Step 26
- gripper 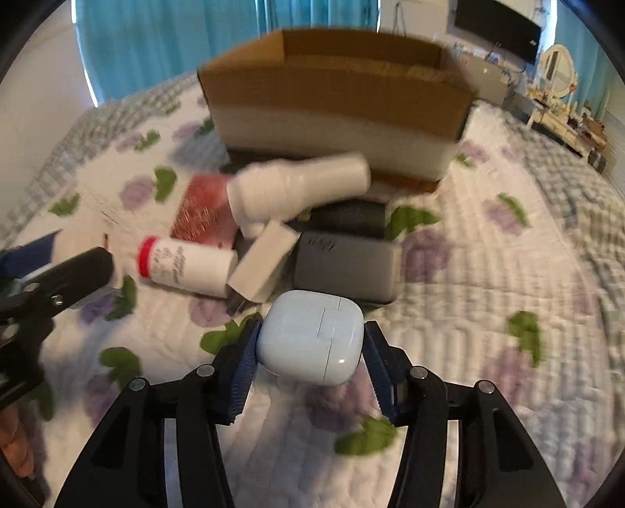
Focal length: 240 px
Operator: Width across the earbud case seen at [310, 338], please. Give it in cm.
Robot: 4.3
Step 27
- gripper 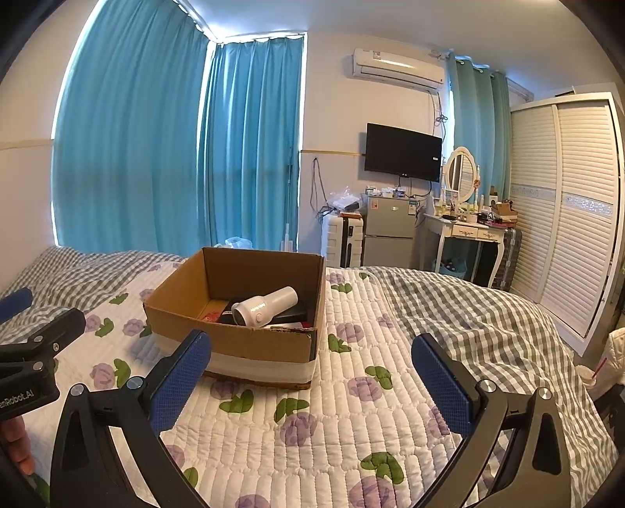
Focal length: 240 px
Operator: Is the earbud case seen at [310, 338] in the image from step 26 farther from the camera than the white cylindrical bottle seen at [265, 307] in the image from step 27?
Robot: no
